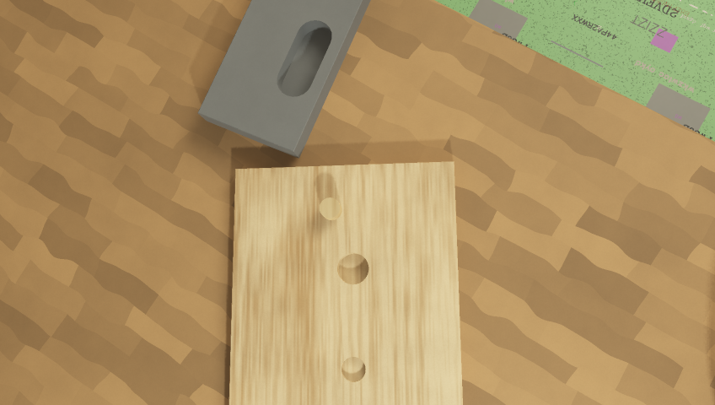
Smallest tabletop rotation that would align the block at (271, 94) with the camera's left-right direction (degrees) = 66
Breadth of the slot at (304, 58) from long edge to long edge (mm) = 27
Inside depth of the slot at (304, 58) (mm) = 16
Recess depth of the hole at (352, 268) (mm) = 7
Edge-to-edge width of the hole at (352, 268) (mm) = 23
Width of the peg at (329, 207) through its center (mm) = 15
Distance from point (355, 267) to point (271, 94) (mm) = 141
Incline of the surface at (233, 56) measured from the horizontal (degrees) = 0
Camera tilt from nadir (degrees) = 12
